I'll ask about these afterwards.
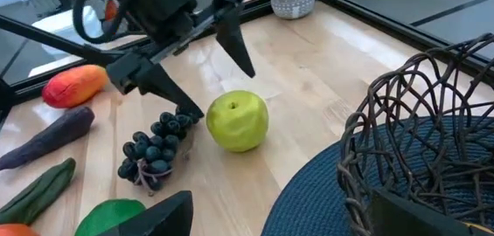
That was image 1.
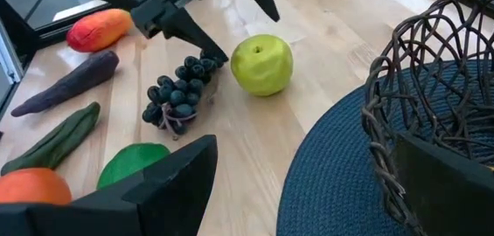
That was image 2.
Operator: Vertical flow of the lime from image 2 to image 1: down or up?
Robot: Down
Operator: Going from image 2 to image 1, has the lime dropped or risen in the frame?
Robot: Dropped
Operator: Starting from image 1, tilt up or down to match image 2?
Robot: Down
